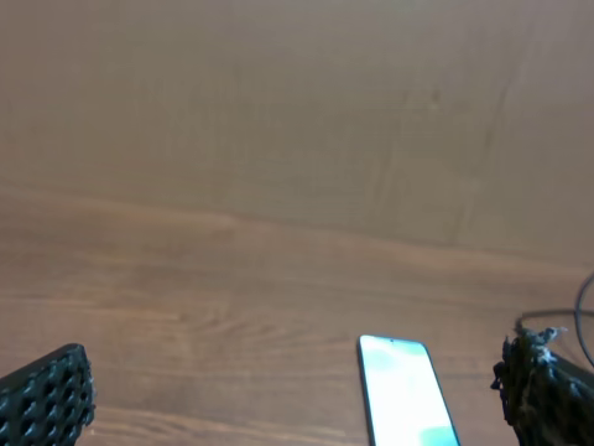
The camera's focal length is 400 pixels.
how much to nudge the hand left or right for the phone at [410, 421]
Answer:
right 10.9 centimeters
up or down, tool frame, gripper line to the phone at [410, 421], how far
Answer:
down 23.8 centimeters
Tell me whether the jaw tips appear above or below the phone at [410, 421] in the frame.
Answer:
above
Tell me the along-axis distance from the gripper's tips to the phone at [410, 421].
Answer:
16.8 centimeters
